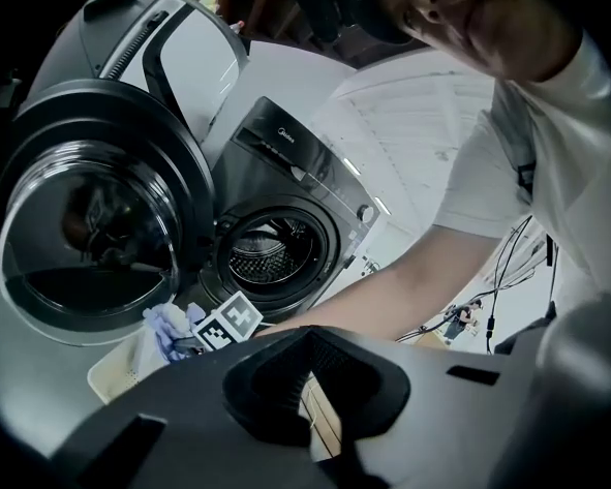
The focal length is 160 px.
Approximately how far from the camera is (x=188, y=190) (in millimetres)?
224

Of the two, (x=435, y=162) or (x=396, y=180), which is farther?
(x=396, y=180)

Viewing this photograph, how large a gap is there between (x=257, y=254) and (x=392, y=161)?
10.919 ft

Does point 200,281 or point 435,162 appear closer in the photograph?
point 200,281

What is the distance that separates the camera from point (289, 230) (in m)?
0.965

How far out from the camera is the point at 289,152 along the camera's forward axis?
13.95 inches

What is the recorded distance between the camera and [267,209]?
40.6cm

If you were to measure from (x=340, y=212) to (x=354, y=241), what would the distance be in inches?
6.29

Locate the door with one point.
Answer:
[87,238]

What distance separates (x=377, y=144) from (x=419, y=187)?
1.321 m

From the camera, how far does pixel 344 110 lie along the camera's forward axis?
210.5cm

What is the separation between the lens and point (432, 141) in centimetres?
163.7

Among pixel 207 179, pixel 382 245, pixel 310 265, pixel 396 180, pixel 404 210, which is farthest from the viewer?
pixel 382 245

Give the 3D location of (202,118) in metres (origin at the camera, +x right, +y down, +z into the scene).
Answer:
(-0.331, -0.408, 0.370)

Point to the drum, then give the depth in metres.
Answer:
[268,253], 0.977 metres

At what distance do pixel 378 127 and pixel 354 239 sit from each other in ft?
9.094

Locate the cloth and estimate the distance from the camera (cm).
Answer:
[170, 326], 23.1 cm

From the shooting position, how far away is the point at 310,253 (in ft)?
2.106

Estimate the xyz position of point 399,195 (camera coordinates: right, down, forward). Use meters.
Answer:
(2.580, -1.354, 3.825)

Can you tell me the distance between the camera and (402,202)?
3.965 meters
